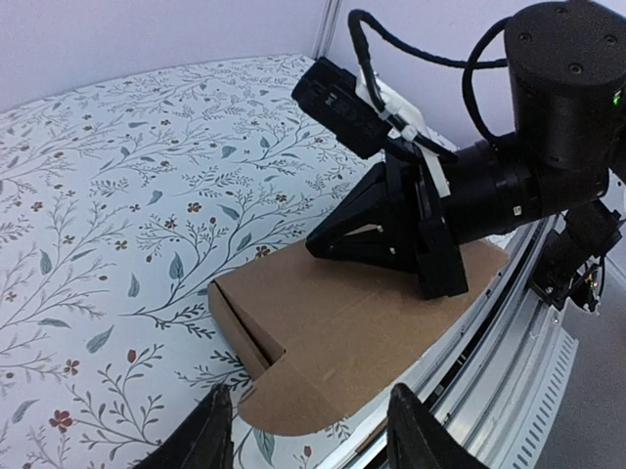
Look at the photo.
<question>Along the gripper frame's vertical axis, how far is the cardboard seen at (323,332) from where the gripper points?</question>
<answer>down: 0.045 metres</answer>
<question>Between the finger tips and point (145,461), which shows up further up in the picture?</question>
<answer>the finger tips</answer>
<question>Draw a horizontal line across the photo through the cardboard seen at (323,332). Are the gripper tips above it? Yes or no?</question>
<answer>no</answer>
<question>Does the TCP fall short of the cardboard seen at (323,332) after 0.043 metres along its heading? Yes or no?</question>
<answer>yes</answer>
